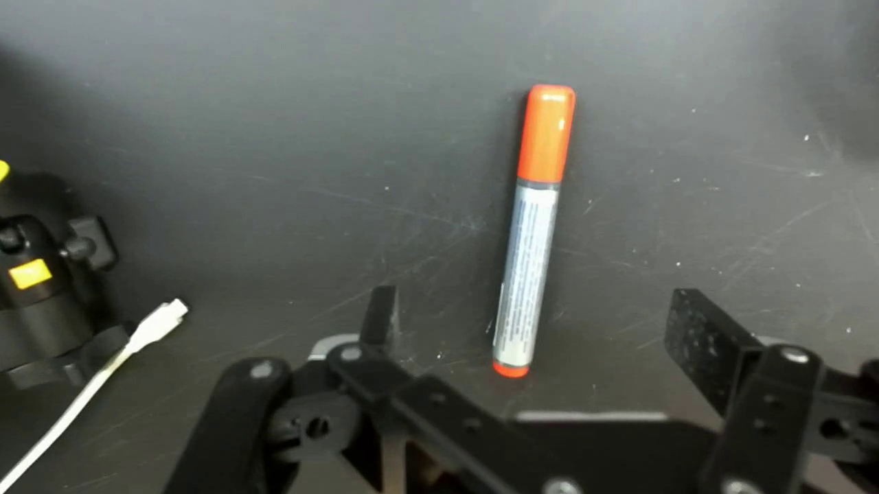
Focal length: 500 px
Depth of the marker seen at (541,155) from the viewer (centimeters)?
19.9
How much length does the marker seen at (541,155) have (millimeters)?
131
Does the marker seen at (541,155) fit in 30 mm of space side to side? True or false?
true
